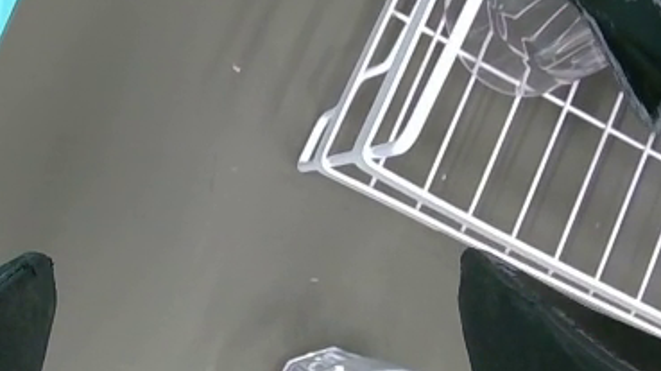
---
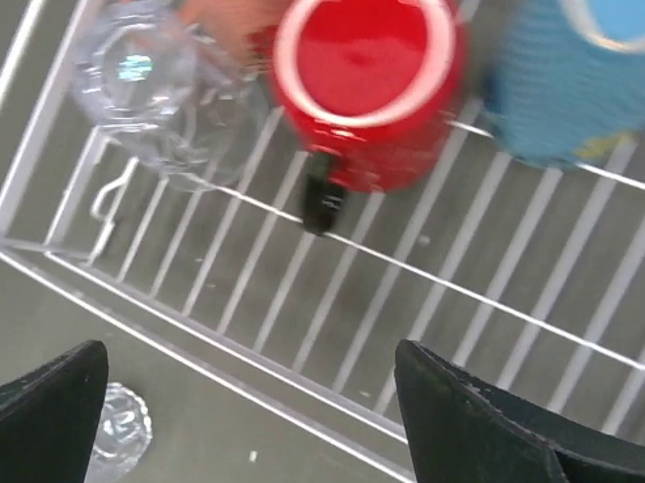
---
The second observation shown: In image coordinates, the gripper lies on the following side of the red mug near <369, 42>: left.
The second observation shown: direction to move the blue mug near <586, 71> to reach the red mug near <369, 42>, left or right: left
